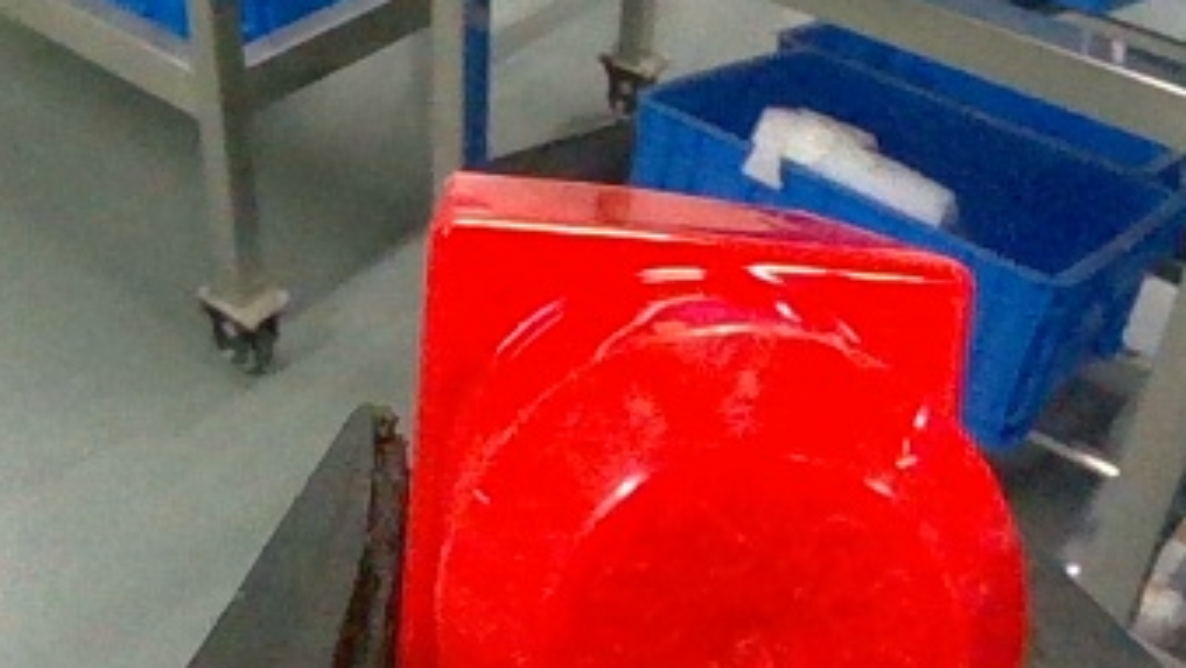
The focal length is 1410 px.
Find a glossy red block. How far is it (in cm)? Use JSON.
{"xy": [711, 627], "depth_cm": 6.4}
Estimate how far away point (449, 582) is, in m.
0.067
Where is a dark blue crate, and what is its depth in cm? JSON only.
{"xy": [1054, 313], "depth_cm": 111.5}
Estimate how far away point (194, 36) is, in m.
1.419
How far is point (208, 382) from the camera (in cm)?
162.2
